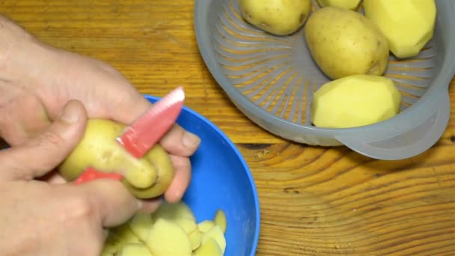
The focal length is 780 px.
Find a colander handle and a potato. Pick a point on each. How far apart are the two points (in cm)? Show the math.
Colander handle: pixel (404, 134), depth: about 76.0 cm
Potato: pixel (118, 159), depth: about 63.5 cm
Difference in the image plane: about 26.0 cm
Depth difference = 76.0 - 63.5 = 12.5 cm
Straight-line distance = sqrt(difference in the image plane^2 + depth difference^2) = sqrt(26.0^2 + 12.5^2) = 28.8 cm
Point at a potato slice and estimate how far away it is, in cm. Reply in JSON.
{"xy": [174, 211], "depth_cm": 77.8}
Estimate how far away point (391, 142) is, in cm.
75.7
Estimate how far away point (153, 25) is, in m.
0.916
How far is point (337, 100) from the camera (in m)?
0.786
